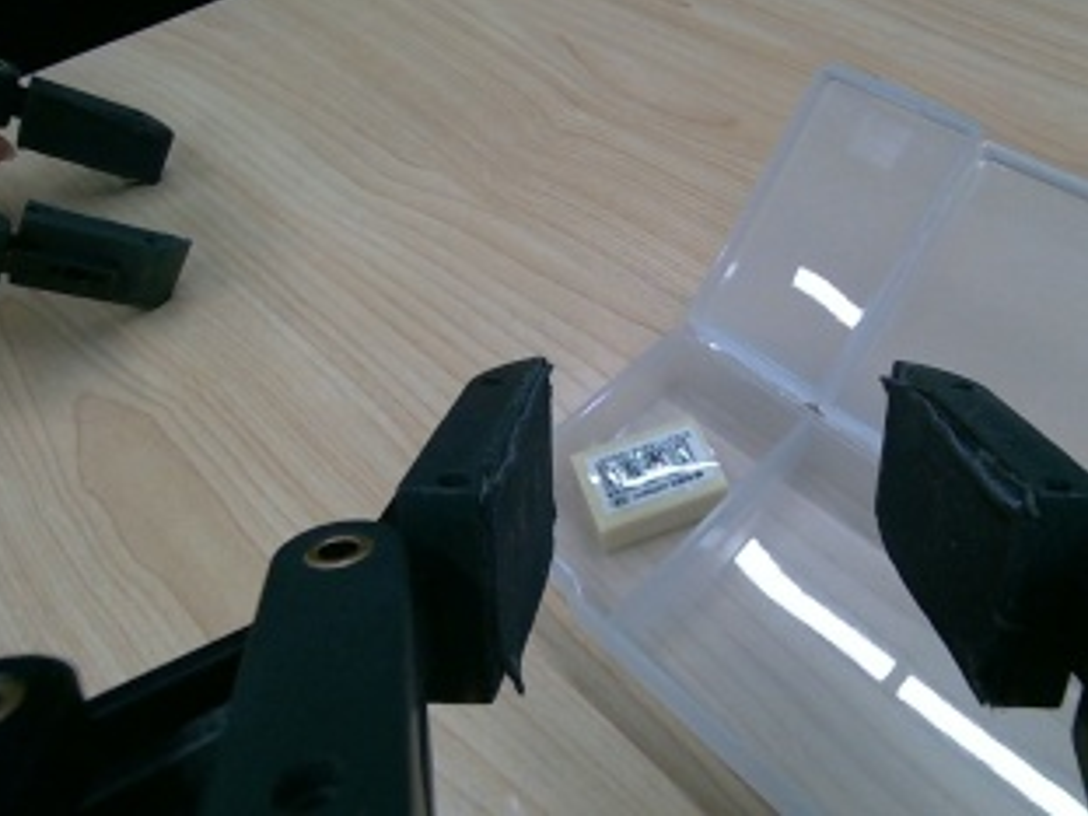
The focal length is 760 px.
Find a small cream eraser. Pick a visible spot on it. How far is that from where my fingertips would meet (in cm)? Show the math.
Where the fingertips would meet: pixel (716, 439), depth ≈ 11.2 cm
Small cream eraser: pixel (648, 485), depth ≈ 18.7 cm
Forward = object depth - fingertip depth = 18.7 - 11.2 = 7.5 cm
Right of the fingertips ≈ -1.1 cm
Down from the fingertips ≈ 1.6 cm
Straight-line distance = √(forward² + right² + down²) = √(7.5² + (-1.1)² + 1.6²) = 7.7 cm
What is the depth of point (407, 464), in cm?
19.9
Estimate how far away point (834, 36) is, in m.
0.33
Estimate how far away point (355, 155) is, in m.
0.28
